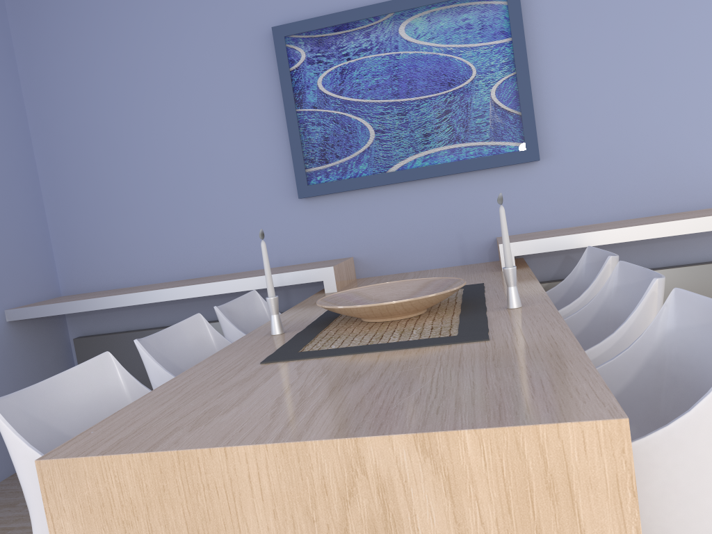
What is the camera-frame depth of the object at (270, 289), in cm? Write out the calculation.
Edges: (260, 229), (277, 335)
Real span parallel to the image plane ≈ 34.7 cm
Apparent span = √((277 - 260)² + (335 - 229)²) = 107 px
Focal length ≈ 620 px
Distance = focal length × real span / apparent span = 620 × 34.7 / 107 = 201.1 cm
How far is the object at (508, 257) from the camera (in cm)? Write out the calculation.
Edges: (499, 193), (515, 308)
Real span parallel to the image plane ≈ 34.7 cm
Apparent span = √((515 - 499)² + (308 - 193)²) = 116 px
Distance = focal length × real span / apparent span = 620 × 34.7 / 116 = 185.5 cm
